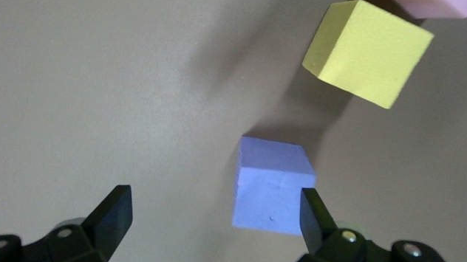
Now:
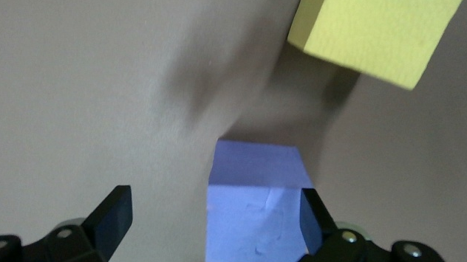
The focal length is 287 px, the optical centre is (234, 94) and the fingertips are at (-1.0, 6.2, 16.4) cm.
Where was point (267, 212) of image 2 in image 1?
[281, 189]
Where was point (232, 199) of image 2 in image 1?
[257, 178]
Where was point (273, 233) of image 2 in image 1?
[283, 206]
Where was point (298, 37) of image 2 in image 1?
[312, 66]
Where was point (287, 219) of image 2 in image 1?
[294, 196]
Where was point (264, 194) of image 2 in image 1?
[280, 176]
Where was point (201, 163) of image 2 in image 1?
[227, 152]
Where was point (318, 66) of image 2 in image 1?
[323, 85]
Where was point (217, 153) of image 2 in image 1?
[243, 146]
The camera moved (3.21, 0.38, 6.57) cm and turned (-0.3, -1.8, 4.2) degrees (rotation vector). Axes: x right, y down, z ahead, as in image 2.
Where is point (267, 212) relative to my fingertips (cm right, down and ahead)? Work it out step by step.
Match in image 1: (281, 189)
Lens distortion: small
Corrected for the turn = (281, 189) rotated by (0.3, 1.8, -4.2) degrees = (297, 184)
Parallax in x = 297 - 267 = 30 px
Pixels from centre = 297 - 234 = 63 px
Depth = (focal length * move right - pixels from centre * move ahead) / parallax = (287 * 3.21 - 63 * 6.57) / 30 = (921.27 - 413.91) / 30 = 507.36 / 30 = 16.9 cm
Right of the camera = (x - centre x) * depth / focal length = (267 - 234) * 16.9 / 287 = 1.9 cm
Down from the camera = (y - centre y) * depth / focal length = (212 - 94) * 16.9 / 287 = 6.9 cm
From the fingertips = (right, down, depth) - fingertips = (1.9, 6.9, 16.9) - (-1.0, 6.2, 16.4) = (2.9, 0.7, 0.5) cm
Between the fingers? maybe
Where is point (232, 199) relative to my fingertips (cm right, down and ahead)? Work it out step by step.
Match in image 1: (257, 178)
Lens distortion: small
Corrected for the turn = (257, 178) rotated by (0.3, 1.8, -4.2) degrees = (272, 174)
Parallax in x = 272 - 232 = 40 px
Pixels from centre = 272 - 234 = 38 px
Depth = (focal length * move right - pixels from centre * move ahead) / parallax = (287 * 3.21 - 38 * 6.57) / 40 = (921.27 - 249.66) / 40 = 671.61 / 40 = 16.8 cm
Right of the camera = (x - centre x) * depth / focal length = (232 - 234) * 16.8 / 287 = -0.1 cm
Down from the camera = (y - centre y) * depth / focal length = (199 - 94) * 16.8 / 287 = 6.1 cm
From the fingertips = (right, down, depth) - fingertips = (-0.1, 6.1, 16.8) - (-1.0, 6.2, 16.4) = (0.9, -0.1, 0.4) cm
Between the fingers? yes
